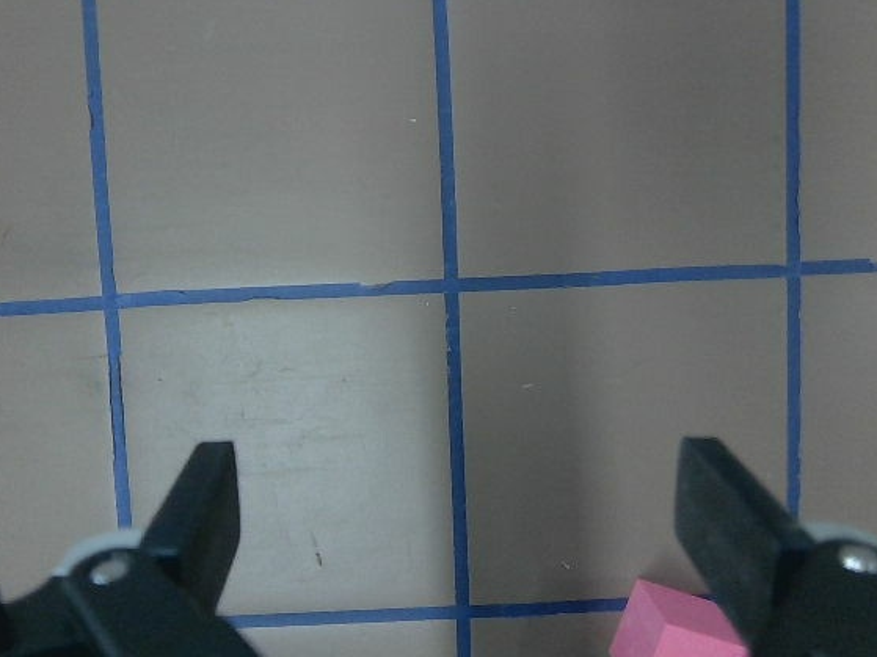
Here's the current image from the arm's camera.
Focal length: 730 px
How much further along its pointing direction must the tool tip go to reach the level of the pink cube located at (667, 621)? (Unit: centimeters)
27.1 cm.

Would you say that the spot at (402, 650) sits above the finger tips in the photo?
No.

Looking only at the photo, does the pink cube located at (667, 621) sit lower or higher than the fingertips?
Lower.

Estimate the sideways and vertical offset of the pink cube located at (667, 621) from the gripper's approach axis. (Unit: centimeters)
15.2 cm right, 24.2 cm down.

